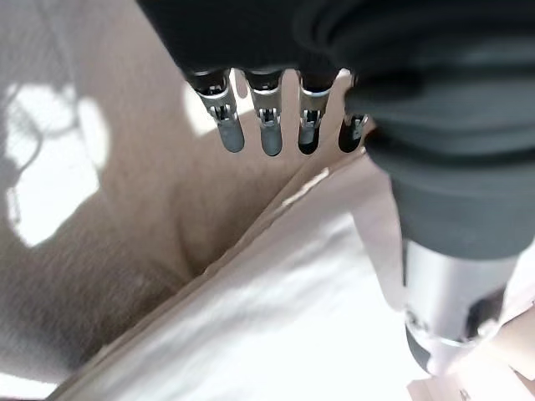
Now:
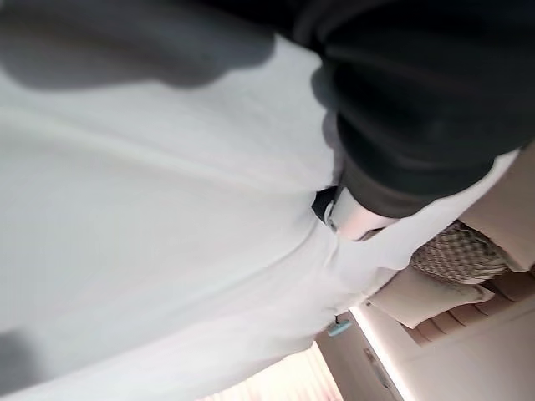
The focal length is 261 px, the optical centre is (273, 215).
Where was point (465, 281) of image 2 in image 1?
out of view
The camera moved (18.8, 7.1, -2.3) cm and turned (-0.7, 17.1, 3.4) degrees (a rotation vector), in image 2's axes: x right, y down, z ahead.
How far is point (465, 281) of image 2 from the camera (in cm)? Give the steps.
Same point in image 1: out of view, so can't triangulate
Depth: about 113.0 cm
